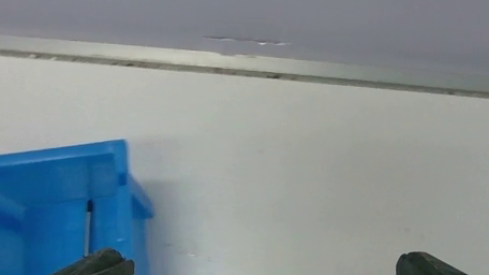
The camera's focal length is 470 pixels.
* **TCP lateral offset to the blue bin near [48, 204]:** left by 23 centimetres
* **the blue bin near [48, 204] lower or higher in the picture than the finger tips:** higher
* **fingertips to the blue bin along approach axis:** 23 centimetres
